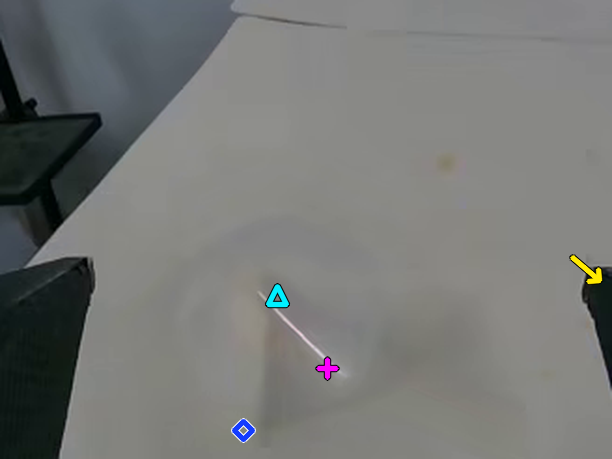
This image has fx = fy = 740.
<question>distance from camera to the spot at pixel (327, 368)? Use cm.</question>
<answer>23.2 cm</answer>
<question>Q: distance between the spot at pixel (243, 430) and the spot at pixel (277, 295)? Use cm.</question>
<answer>5.9 cm</answer>
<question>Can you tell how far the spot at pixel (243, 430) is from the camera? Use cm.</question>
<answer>21.3 cm</answer>
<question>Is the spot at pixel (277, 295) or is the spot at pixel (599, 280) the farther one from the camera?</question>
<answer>the spot at pixel (277, 295)</answer>
